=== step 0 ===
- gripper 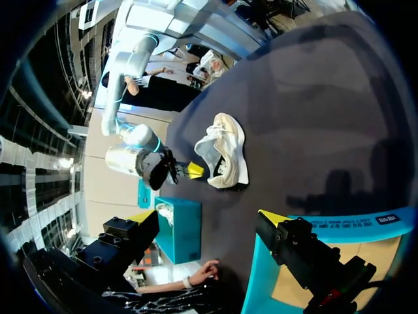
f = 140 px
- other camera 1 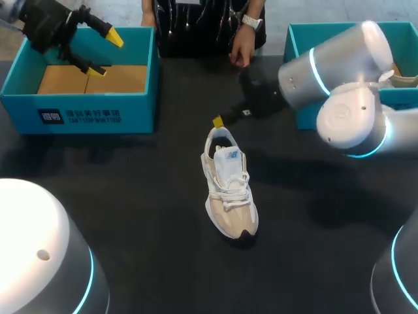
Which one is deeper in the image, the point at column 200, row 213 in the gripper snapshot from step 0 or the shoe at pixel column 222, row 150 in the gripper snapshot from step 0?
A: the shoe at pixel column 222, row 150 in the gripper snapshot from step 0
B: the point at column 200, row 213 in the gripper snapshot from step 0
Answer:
B
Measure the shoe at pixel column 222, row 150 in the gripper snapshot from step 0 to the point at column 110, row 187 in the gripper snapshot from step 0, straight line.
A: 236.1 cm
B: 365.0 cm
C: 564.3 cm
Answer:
A
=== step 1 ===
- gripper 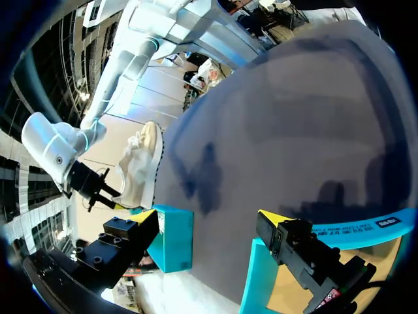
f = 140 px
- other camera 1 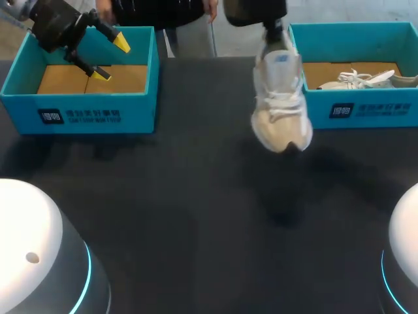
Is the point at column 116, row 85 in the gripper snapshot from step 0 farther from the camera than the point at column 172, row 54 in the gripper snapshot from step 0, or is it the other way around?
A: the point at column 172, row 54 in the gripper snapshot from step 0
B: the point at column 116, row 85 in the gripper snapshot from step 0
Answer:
A
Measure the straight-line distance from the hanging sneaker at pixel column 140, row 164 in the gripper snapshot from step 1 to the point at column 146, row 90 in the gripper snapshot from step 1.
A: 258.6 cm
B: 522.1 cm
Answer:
A
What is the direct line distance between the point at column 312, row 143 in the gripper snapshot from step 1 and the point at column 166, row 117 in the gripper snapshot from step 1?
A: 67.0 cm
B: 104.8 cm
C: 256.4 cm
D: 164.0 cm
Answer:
C
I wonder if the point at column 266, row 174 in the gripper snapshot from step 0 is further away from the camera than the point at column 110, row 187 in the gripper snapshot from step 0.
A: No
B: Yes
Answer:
A
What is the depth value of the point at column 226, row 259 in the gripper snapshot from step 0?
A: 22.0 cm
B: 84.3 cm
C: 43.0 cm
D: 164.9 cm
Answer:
C
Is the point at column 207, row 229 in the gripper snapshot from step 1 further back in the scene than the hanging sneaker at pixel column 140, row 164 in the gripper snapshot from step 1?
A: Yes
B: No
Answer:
A
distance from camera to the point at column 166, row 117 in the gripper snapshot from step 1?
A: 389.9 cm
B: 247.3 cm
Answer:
B
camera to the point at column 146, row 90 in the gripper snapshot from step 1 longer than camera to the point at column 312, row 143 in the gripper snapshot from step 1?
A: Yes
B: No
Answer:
A
